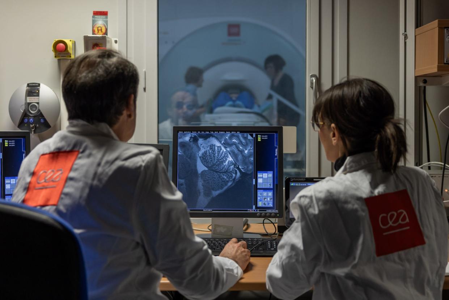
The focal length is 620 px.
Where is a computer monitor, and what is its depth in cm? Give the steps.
Location: (230, 171)
Opposite edges: (173, 157), (282, 182)
Span in pixels = sqrt((282 - 173)**2 + (182 - 157)**2) = 112 px
True span ~ 45.1 cm
Depth = focal length * true span / span in pixels = 620 * 45.1 / 112 = 249.7 cm
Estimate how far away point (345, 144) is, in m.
1.903
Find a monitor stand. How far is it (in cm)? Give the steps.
Location: (228, 229)
Opposite edges: (197, 234), (260, 234)
Span in pixels = 260 - 197 = 63 px
True span ~ 26.0 cm
Depth = focal length * true span / span in pixels = 620 * 26.0 / 63 = 255.9 cm
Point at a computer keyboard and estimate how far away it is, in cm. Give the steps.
Location: (251, 244)
Opposite edges: (202, 238), (277, 247)
Span in pixels = sqrt((277 - 202)**2 + (247 - 238)**2) = 76 px
True span ~ 29.0 cm
Depth = focal length * true span / span in pixels = 620 * 29.0 / 76 = 236.6 cm
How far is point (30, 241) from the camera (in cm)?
156.1
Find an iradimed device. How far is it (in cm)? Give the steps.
Location: (291, 195)
Opposite edges: (279, 231), (303, 177)
Span in pixels = sqrt((303 - 279)**2 + (231 - 177)**2) = 59 px
True span ~ 25.0 cm
Depth = focal length * true span / span in pixels = 620 * 25.0 / 59 = 262.7 cm
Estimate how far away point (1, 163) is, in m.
2.523
